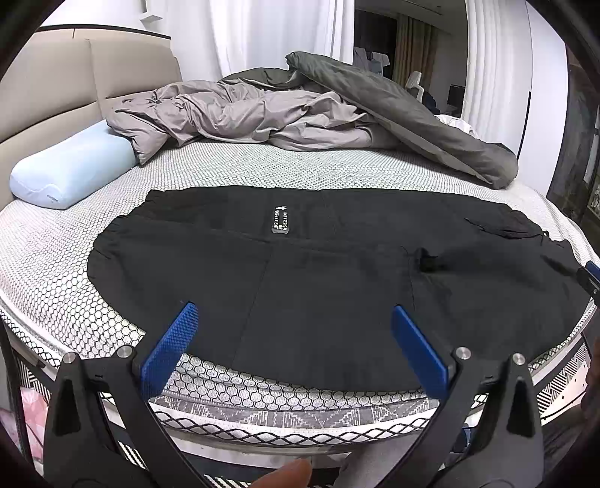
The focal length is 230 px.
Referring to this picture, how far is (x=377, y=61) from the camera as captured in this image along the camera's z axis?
270.9 cm

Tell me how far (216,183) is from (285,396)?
408 millimetres

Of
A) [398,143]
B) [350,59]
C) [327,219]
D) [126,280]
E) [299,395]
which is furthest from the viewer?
[350,59]

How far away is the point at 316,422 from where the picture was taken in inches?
5.08

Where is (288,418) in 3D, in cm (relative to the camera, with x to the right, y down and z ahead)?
(-0.3, 13.0, 13.2)

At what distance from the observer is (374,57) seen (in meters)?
2.739

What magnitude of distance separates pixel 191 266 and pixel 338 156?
0.563m

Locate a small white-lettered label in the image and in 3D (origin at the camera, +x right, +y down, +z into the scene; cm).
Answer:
(280,222), at (-1.7, -2.6, 32.5)

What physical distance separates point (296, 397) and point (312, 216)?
0.249m

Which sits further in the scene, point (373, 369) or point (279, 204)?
point (279, 204)

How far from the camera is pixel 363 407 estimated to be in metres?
0.136

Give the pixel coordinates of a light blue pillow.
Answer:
(71, 173)

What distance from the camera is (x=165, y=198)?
1.182 feet

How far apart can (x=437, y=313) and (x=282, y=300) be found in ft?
0.509

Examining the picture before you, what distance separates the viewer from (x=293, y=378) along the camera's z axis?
0.500 feet

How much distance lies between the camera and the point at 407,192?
0.441 metres

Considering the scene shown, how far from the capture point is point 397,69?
281.7 cm

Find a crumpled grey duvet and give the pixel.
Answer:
[300,113]

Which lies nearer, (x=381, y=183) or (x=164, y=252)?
(x=164, y=252)

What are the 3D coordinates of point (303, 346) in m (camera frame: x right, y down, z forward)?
(0.009, 0.086, 0.173)

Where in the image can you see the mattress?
[56, 263]
